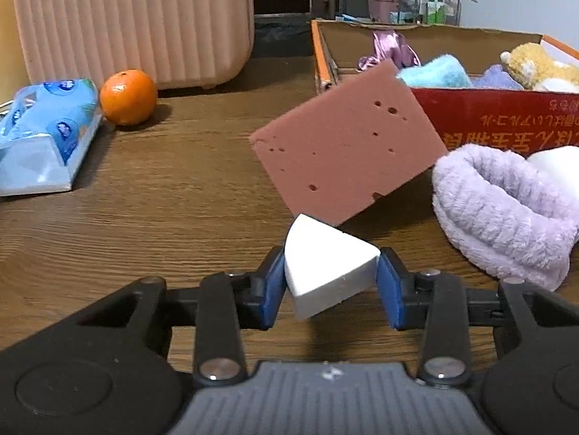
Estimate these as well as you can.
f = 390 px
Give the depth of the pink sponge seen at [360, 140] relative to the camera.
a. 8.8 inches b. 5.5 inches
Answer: a.
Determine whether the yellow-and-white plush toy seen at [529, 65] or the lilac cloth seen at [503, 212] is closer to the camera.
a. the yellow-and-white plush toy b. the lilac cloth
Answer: b.
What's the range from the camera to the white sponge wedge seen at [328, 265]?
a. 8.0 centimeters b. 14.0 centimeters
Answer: b.
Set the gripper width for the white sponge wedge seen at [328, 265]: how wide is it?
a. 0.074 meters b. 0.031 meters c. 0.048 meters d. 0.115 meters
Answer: b.
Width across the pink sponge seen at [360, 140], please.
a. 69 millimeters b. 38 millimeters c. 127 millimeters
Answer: a.
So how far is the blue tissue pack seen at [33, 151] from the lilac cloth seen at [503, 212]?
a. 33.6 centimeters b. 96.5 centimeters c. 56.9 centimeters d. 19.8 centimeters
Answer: a.
